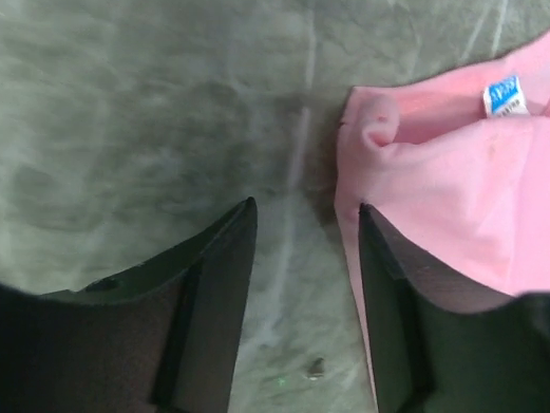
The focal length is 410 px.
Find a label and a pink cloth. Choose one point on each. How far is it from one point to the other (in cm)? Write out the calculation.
Label: pixel (504, 96), depth ≈ 19.5 cm
Pink cloth: pixel (527, 202), depth ≈ 23.0 cm
Offset across the image ≈ 6.1 cm
Depth offset = 23.0 - 19.5 = 3.5 cm
Distance = √(offset across the image² + depth offset²) = √(6.1² + 3.5²) = 7.0 cm
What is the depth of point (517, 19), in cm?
19.5
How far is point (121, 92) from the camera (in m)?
0.121
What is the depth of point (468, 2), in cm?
17.7
